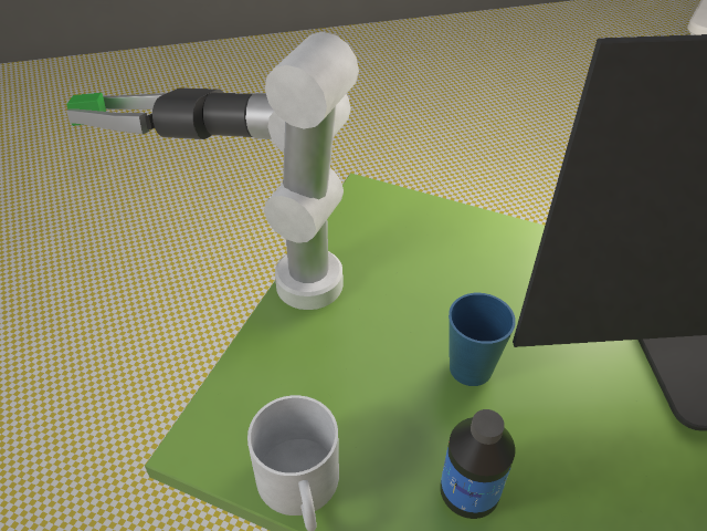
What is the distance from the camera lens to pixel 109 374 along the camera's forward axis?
1604 mm

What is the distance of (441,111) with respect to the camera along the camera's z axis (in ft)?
7.900

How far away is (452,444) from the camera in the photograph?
65.6 cm

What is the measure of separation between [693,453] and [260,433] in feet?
1.594

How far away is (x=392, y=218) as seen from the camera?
1035 mm

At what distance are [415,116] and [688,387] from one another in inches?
67.81

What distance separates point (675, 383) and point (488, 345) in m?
0.254

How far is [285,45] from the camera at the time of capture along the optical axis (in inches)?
107.85

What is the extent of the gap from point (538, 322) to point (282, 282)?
1.107 ft

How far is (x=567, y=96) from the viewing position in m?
2.480

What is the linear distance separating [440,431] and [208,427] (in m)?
0.268

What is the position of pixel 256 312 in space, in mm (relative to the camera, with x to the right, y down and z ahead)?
(-130, 63, 900)

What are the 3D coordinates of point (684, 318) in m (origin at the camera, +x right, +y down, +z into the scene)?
(0.371, 0.059, 0.753)

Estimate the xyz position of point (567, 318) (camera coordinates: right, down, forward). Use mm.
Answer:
(234, 57, 736)

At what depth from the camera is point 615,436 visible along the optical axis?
0.772m

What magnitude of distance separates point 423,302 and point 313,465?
28.0 cm

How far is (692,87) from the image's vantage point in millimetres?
537

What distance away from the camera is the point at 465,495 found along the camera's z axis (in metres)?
0.672
